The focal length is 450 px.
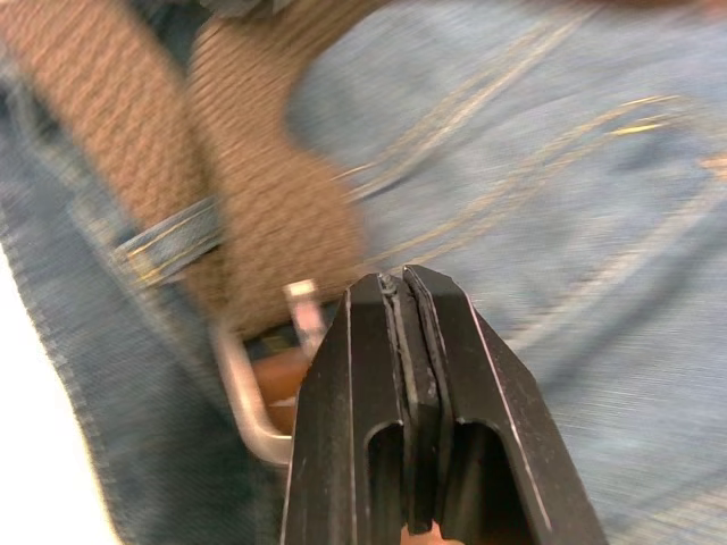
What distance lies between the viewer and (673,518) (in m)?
0.114

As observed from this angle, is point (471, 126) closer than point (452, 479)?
No

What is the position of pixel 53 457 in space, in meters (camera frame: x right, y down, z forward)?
(-0.088, 0.053, 0.127)

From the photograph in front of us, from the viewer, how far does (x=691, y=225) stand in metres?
0.142

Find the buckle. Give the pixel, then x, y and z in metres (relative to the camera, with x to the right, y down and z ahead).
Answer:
[255, 392], at (-0.024, 0.027, 0.100)

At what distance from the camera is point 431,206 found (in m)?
0.146

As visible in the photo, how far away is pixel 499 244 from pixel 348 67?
0.093m

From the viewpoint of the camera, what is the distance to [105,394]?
0.129 m

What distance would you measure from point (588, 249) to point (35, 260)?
6.90 inches

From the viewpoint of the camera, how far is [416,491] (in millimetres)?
64

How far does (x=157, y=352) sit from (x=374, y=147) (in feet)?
0.315

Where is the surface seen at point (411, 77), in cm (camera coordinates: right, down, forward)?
(1.9, -7.5, 17.3)

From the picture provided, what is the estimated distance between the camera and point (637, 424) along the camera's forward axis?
0.119 meters

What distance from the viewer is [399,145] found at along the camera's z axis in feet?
0.516

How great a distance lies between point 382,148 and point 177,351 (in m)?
0.093

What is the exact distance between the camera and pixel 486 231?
0.466ft

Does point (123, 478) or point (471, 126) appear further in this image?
point (471, 126)

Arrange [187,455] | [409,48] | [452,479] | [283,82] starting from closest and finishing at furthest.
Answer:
[452,479]
[187,455]
[283,82]
[409,48]
